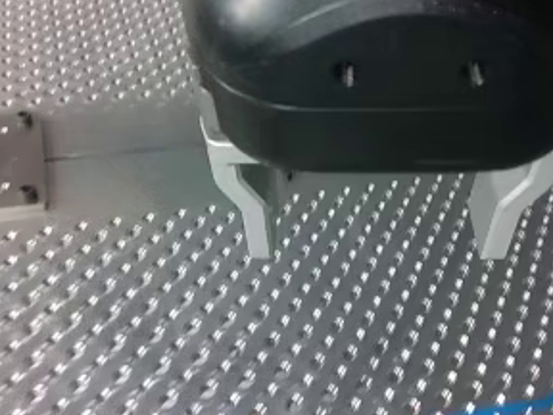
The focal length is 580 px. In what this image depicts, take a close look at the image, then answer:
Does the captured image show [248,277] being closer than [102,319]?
No

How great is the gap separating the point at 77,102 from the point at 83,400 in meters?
0.252

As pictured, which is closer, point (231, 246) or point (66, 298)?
point (66, 298)

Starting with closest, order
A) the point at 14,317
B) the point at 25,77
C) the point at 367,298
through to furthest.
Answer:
the point at 14,317
the point at 367,298
the point at 25,77

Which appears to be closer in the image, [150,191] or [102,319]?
[102,319]

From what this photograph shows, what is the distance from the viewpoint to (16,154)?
413 mm

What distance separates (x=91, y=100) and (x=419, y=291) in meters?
0.295

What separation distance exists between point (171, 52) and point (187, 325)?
0.290 meters

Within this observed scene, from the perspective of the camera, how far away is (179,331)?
12.99 inches

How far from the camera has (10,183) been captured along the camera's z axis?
0.393m

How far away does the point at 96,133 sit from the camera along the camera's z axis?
446 millimetres

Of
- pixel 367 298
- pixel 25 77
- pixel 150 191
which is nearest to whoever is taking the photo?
pixel 367 298

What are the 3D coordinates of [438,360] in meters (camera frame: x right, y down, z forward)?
(0.093, 0.088, 0.328)

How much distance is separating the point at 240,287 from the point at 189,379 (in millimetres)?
66

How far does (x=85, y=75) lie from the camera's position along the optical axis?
1.630 ft

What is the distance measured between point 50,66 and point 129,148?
125 millimetres

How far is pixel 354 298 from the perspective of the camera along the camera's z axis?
357mm

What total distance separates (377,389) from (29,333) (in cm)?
18.7

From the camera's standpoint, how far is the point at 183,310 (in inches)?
13.38

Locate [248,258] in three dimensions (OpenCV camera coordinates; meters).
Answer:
(-0.018, 0.032, 0.373)

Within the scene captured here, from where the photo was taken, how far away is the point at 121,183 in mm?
410

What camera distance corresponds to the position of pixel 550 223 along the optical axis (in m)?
0.421

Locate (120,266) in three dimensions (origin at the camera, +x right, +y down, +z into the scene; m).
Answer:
(-0.093, 0.035, 0.359)
